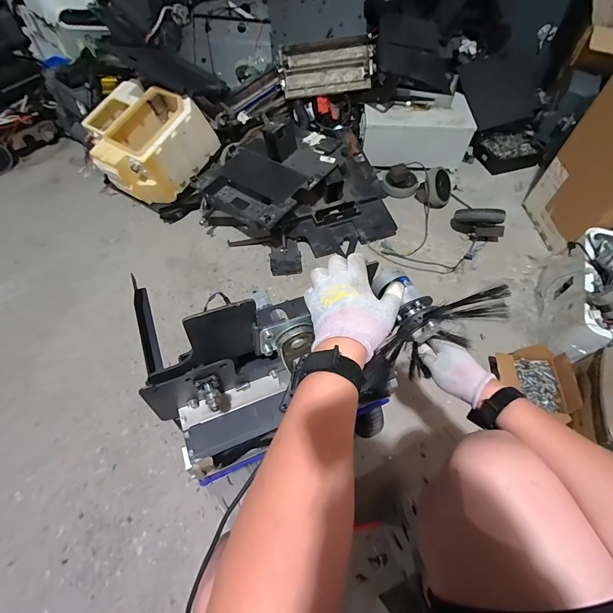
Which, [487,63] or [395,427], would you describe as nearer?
[395,427]

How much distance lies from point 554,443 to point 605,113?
1038mm

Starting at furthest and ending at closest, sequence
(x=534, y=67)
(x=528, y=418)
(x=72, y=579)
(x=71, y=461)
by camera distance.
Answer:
(x=534, y=67)
(x=71, y=461)
(x=72, y=579)
(x=528, y=418)

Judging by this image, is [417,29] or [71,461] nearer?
[71,461]

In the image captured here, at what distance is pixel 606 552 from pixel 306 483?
32.3cm

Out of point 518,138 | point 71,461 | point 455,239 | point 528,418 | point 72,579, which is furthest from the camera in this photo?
point 518,138

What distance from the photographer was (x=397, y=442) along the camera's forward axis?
2.795 ft

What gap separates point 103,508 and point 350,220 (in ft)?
3.71

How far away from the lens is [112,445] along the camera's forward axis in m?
0.87

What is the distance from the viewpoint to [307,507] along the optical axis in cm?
24.8

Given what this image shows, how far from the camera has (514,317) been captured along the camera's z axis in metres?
1.02

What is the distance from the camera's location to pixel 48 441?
870mm

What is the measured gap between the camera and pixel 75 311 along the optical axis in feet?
3.55

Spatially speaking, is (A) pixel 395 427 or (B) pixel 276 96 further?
(B) pixel 276 96

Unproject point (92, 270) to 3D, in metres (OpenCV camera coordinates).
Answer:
(-0.750, -0.126, 1.137)

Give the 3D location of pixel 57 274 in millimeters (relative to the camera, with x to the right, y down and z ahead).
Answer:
(-936, -120, 1220)

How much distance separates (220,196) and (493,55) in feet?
4.63

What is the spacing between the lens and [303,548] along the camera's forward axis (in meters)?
0.23

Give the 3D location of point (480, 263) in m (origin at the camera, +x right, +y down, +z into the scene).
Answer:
(0.626, -0.154, 1.164)

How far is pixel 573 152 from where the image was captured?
1030 mm

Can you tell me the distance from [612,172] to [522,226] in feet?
1.08

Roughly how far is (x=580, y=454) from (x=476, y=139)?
4.661ft

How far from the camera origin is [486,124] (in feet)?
5.32
